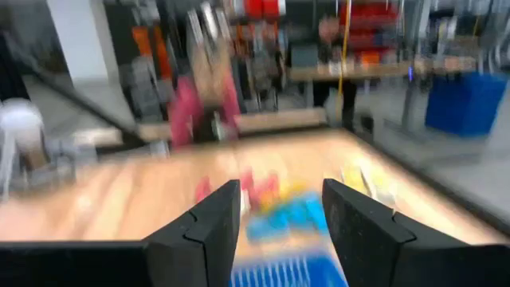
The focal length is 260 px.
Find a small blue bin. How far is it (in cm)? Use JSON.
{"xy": [464, 99], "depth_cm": 265.9}
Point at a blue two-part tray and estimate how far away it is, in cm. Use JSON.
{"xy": [307, 269], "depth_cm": 25.4}
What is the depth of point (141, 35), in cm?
240.1
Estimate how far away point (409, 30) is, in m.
4.827
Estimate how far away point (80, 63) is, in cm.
444.8
